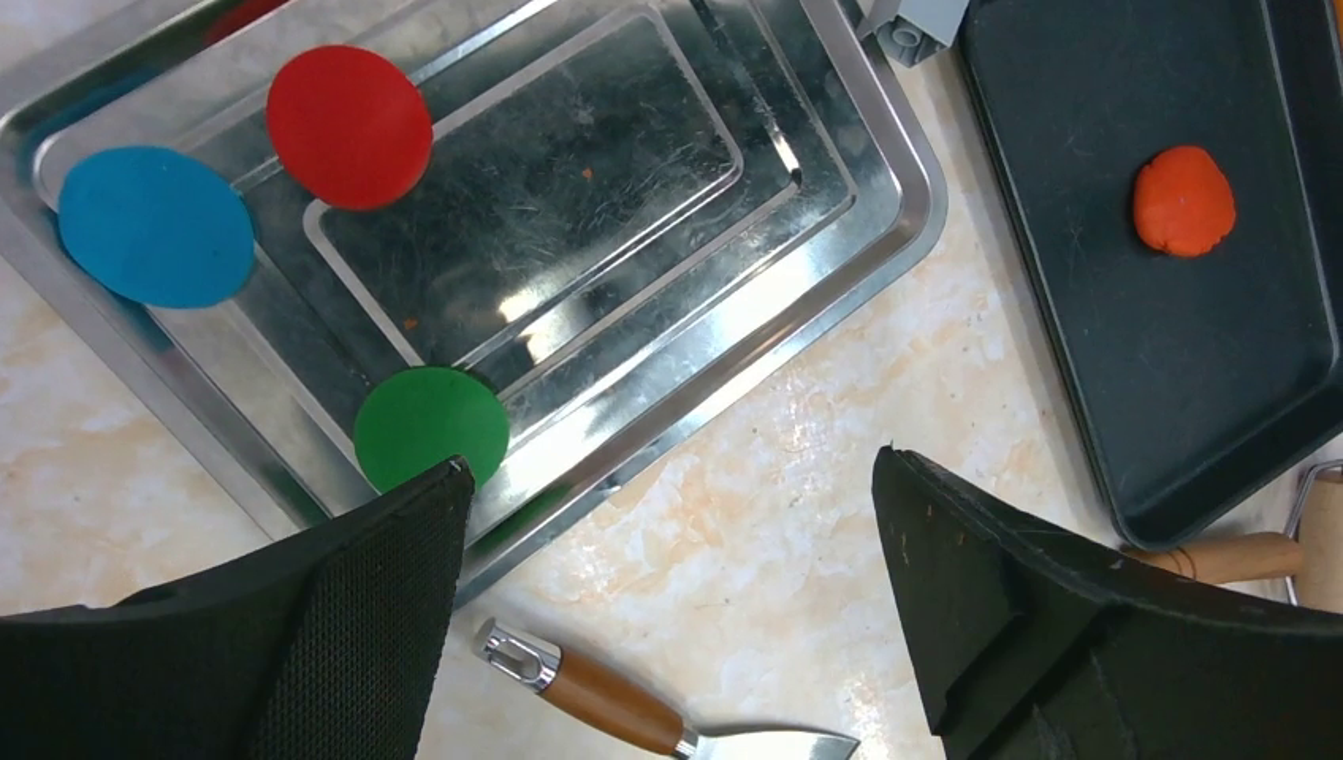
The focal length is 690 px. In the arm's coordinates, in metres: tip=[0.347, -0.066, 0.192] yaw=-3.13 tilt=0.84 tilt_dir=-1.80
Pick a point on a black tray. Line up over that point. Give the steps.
Black tray: at (1196, 341)
Spot straight below the gripper: (582, 399)
Offset right in the picture ≈ 0.378 m
Offset up in the picture ≈ 0.029 m
Picture right, in the arm's axes = (cos(yaw), sin(yaw)) = (cos(-3.13), sin(-3.13)) = (-1.000, -0.012)
Picture up, in the arm's axes = (-sin(yaw), cos(yaw)) = (0.012, -1.000)
Move = offset right * picture right + offset up * picture up = 0.378 * (-1.000, -0.012) + 0.029 * (0.012, -1.000) = (-0.378, -0.034) m
New position = tip + move = (0.347, -0.066) + (-0.378, -0.034) = (-0.031, -0.100) m
Distance to move = sqrt((-0.378)^2 + (-0.034)^2) = 0.380 m
Lined up before the move (within 0.02 m)? 0.380 >= 0.02, so no
